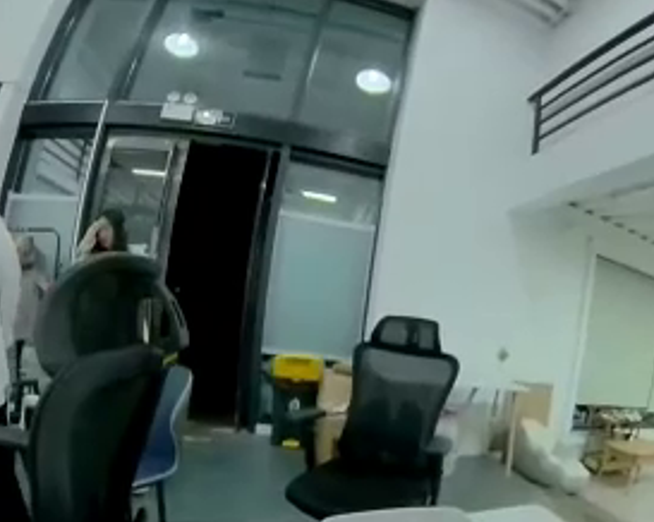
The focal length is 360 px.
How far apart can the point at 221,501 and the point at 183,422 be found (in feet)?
2.841

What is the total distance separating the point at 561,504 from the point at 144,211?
4154 millimetres

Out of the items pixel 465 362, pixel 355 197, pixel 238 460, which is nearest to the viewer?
pixel 238 460

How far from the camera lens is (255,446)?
2690 mm

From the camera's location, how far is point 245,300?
3139 millimetres

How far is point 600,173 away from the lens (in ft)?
7.072

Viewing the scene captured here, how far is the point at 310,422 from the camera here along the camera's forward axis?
53.14 inches

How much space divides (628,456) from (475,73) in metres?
4.196

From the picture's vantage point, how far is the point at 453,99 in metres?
3.365

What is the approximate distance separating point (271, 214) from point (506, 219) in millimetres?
2125

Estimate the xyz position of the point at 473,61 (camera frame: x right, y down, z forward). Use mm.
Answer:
(1320, -2097, 3450)

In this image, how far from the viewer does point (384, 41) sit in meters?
3.721

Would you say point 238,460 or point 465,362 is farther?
point 465,362

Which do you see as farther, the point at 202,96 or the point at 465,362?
the point at 202,96

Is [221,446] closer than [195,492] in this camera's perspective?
No

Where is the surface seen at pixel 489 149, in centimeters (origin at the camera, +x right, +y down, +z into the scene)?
(148.1, -114.0, 331.9)

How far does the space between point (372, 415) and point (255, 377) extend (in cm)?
176.8

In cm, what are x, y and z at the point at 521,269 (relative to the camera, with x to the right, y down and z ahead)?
(183.0, 0.5, 318.5)

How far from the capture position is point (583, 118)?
2.714 m

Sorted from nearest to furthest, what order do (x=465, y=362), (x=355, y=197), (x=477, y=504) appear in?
(x=477, y=504)
(x=465, y=362)
(x=355, y=197)

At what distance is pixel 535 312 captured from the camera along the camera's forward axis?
3.142m

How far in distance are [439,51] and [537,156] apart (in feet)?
4.711

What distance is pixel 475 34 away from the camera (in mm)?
3500
